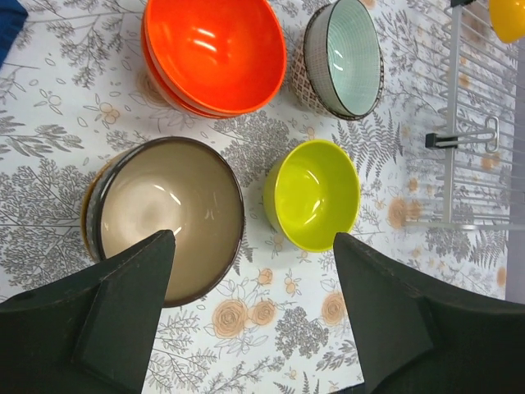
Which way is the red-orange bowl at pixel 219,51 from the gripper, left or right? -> Left
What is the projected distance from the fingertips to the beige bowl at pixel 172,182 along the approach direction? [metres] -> Around 0.09 metres
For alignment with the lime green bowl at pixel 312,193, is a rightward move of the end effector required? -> Yes
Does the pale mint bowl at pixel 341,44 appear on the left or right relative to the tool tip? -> Right
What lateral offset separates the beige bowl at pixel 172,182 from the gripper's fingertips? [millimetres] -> 65 millimetres left
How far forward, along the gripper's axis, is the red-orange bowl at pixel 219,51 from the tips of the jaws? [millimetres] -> Around 182 millimetres
